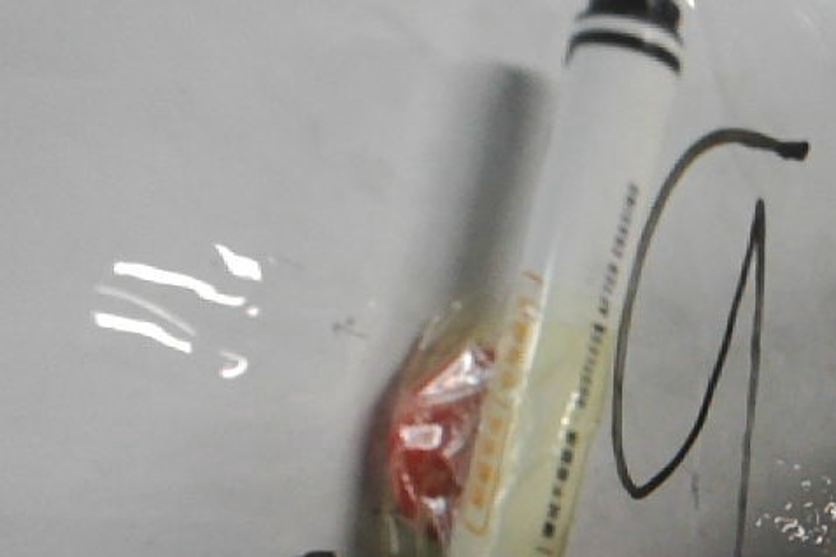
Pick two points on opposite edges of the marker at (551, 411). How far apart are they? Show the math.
True size ≈ 1.5 cm
Edges: (486, 396), (597, 422)
Size in pixels = sqrt((597 - 486)^2 + (422 - 396)^2) = 114 px
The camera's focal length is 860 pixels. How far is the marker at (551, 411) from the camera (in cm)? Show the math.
Distance from the camera = focal length * true size / size in pixels = 860 * 1.5 / 114 = 11.3 cm
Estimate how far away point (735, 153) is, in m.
0.163
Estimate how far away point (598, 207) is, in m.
0.113
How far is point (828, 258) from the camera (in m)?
0.187
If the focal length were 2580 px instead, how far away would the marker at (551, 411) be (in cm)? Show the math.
Distance from the camera = focal length * true size / size in pixels = 2580 * 1.5 / 114 = 33.9 cm
